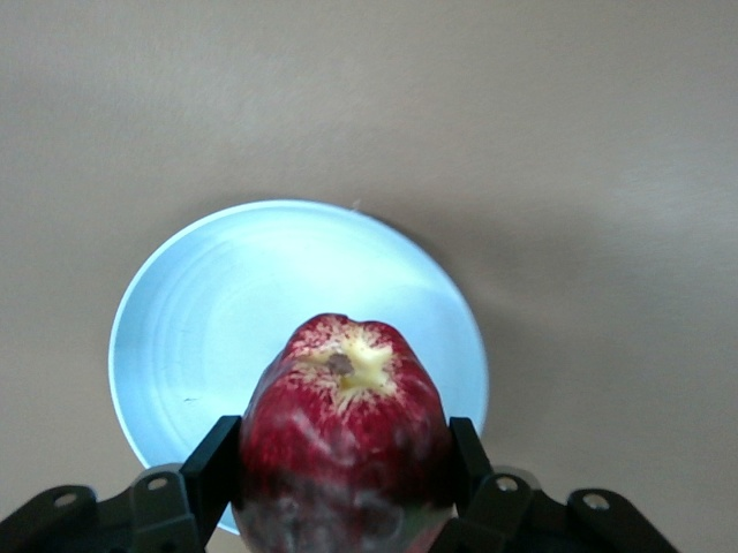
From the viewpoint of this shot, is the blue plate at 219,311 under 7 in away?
no

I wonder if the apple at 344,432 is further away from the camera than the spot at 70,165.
no

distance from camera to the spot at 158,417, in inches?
10.0 in.

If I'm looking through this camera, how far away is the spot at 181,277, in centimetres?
That's 23.2 cm.

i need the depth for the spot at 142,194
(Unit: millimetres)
Depth: 236 mm.

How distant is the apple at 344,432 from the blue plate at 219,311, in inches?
About 6.4 in, straight-line.

